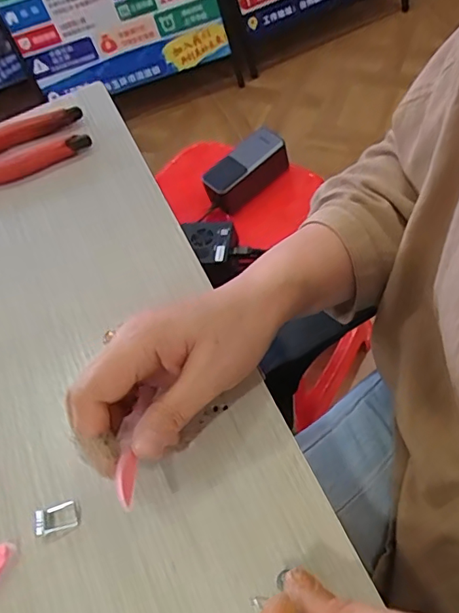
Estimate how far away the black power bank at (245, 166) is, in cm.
74.1
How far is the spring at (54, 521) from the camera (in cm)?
27.6
